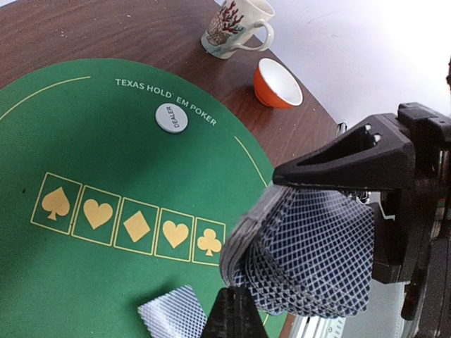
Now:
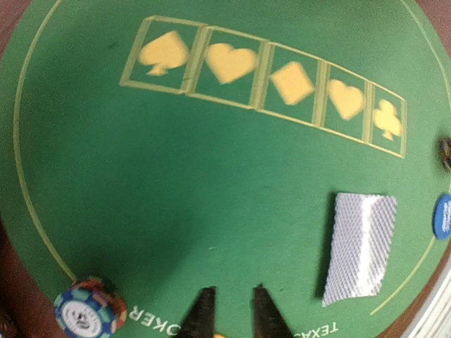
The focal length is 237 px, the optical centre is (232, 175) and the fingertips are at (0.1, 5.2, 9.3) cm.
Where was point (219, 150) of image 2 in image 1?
[91, 272]
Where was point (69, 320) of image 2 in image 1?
out of view
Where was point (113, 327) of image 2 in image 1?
out of view
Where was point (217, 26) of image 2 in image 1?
[90, 185]
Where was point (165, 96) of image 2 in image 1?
[57, 234]
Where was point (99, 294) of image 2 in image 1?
out of view
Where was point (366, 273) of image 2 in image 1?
out of view
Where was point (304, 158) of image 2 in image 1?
[145, 275]
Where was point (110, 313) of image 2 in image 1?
out of view
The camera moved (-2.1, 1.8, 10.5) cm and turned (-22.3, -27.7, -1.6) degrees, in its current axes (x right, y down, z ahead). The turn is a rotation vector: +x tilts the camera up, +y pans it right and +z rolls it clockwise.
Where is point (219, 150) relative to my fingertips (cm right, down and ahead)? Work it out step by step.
Match in image 1: (91, 272)
Lens distortion: too large to triangulate
Estimated depth ≈ 14.5 cm
Right of the camera = (x - centre x) · depth / focal length = (219 - 232) · 14.5 / 237 = -0.8 cm
Down from the camera = (y - centre y) · depth / focal length = (150 - 175) · 14.5 / 237 = -1.5 cm
From the fingertips = (right, down, depth) - fingertips = (-0.8, -1.5, 14.5) - (0.1, 5.2, 9.3) = (-0.9, -6.7, 5.2) cm
Would the fingertips close on that exact spot? no
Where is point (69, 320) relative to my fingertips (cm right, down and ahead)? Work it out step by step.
Match in image 1: out of view, so can't triangulate
Estimated depth ≈ 10.3 cm
Right of the camera ≈ -10.0 cm
Down from the camera ≈ 8.9 cm
From the fingertips = (right, down, depth) - fingertips = (-10.0, 8.9, 10.3) - (0.1, 5.2, 9.3) = (-10.1, 3.7, 1.0) cm
Would the fingertips close on that exact spot? no
